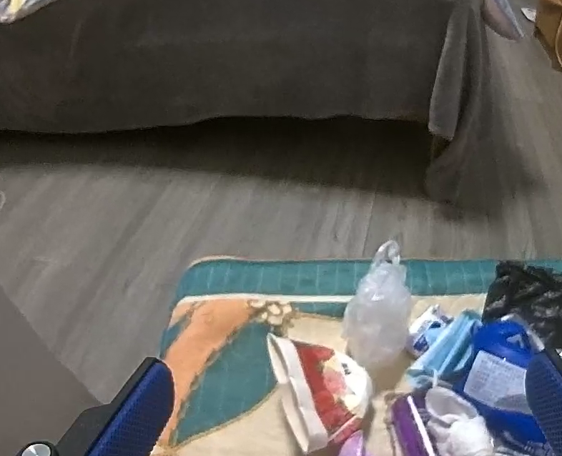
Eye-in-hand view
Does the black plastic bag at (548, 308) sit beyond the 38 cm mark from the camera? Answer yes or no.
no

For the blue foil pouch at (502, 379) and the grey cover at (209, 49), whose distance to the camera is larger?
the grey cover

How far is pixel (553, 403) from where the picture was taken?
approximately 8.4 cm

